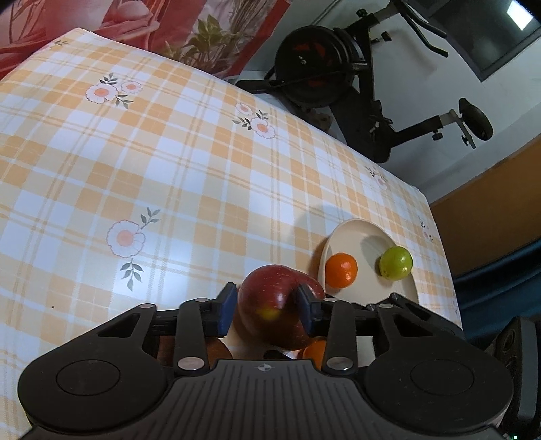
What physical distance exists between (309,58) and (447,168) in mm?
949

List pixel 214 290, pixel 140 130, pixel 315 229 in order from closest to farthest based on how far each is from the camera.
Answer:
pixel 214 290, pixel 140 130, pixel 315 229

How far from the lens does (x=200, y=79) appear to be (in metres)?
0.302

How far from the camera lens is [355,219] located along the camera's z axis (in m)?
0.289

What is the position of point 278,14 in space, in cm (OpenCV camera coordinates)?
(4.7, -72.5, 62.2)

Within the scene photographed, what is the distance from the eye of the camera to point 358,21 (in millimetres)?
826

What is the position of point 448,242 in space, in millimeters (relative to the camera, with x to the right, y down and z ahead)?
(696, 54, 771)

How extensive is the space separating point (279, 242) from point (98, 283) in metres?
0.169

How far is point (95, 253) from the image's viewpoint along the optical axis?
0.505ft

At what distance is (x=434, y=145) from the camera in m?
1.104

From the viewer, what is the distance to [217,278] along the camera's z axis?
0.200 meters

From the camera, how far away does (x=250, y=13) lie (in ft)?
1.797

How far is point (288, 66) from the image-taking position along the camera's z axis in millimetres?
1169

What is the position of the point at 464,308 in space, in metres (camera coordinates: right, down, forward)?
(0.724, 0.288, 0.665)

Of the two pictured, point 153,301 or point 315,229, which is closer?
point 153,301

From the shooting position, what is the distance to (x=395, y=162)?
1301 mm

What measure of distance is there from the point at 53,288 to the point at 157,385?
0.142 meters

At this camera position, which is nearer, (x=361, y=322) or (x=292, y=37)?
(x=361, y=322)

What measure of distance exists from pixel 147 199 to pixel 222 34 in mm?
657

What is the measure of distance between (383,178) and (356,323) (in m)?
0.452

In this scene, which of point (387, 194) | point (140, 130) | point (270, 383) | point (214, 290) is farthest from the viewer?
point (387, 194)

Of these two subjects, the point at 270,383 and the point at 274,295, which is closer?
the point at 270,383

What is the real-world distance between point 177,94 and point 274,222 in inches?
7.74
